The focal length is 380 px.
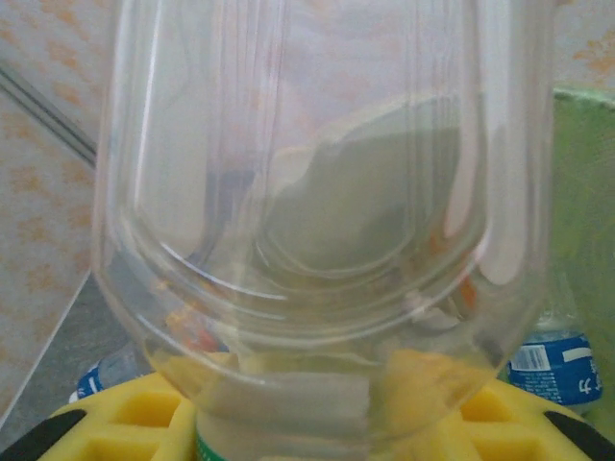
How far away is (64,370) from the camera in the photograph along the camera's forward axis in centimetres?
60.9

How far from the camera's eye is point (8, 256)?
2.166 feet

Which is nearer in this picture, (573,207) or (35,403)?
(573,207)

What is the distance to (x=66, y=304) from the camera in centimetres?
75.8

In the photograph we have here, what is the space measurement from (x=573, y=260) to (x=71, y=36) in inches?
26.65

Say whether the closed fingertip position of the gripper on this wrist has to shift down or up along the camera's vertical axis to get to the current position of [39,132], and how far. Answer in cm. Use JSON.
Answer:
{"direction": "up", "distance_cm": 21.5}

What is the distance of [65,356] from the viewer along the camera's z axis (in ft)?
2.045

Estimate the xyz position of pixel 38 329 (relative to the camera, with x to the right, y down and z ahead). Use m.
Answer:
(-0.521, 0.196, 0.712)

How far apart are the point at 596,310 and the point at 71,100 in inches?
31.82

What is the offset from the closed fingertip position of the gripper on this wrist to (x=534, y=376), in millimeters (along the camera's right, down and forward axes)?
(171, 79, 192)

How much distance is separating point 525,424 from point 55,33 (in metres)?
0.708

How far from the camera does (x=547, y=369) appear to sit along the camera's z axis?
0.921ft

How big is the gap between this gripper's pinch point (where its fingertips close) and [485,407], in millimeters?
40

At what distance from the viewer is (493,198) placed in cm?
21.1

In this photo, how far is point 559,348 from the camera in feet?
0.922

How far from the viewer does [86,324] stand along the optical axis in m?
0.647

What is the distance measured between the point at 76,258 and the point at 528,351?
816 millimetres

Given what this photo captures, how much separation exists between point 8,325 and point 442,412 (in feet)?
2.748

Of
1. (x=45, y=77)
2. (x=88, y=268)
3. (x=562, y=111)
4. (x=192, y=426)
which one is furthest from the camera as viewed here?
(x=88, y=268)

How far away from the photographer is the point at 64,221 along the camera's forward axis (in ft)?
2.460

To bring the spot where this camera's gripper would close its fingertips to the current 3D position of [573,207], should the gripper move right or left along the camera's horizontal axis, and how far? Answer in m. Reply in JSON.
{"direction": "right", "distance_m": 0.181}

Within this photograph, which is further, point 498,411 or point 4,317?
point 4,317

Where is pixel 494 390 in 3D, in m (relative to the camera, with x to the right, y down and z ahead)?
(0.034, 0.031, 0.070)

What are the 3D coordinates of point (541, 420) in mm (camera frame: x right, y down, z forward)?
(37, 31, 60)

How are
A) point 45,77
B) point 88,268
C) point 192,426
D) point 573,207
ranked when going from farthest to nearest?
point 88,268, point 45,77, point 573,207, point 192,426
